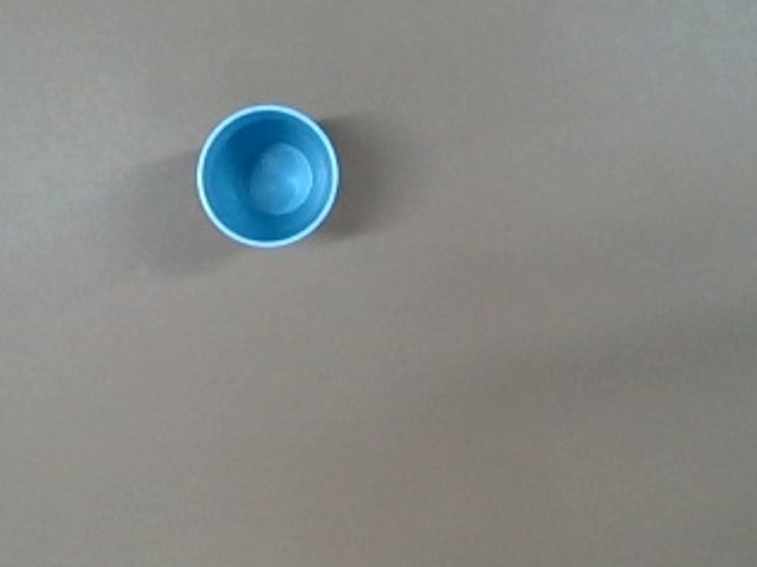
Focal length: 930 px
| the blue cup at (270,174) grasp width (m) | 0.085 |
| depth of the blue cup at (270,174) (m) | 0.608 |
